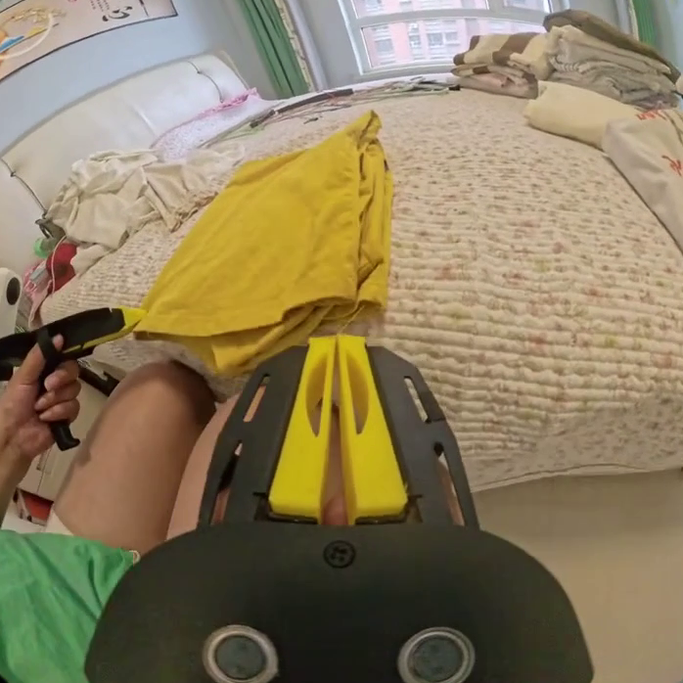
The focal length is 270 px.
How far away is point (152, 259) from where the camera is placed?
412 mm

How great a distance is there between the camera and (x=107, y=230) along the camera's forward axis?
48.9cm

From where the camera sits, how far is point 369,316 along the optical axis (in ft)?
0.692

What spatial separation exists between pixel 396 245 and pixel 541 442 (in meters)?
0.215

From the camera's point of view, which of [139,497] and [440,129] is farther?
[440,129]

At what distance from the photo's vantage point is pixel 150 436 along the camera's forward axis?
10.87 inches

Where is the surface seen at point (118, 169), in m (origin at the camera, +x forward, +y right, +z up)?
(0.510, -0.604, 0.468)

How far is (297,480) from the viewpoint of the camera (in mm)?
63

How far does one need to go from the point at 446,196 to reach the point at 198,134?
1.652 metres

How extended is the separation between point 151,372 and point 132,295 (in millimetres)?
143

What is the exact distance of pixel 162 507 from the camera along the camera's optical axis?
240 millimetres

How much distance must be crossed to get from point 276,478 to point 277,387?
1.25 inches

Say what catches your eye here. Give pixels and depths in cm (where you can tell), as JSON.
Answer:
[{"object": "quilted bed", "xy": [552, 278], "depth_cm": 17.5}, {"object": "yellow short sleeve", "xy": [283, 243]}]

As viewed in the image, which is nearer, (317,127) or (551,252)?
(551,252)

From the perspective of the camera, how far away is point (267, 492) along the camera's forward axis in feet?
0.197

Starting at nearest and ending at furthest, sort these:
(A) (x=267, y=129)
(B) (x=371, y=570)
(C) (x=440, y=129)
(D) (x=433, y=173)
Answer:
1. (B) (x=371, y=570)
2. (D) (x=433, y=173)
3. (C) (x=440, y=129)
4. (A) (x=267, y=129)

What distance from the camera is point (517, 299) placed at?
181 mm

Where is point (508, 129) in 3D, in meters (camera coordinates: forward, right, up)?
(0.372, 0.318, 0.403)
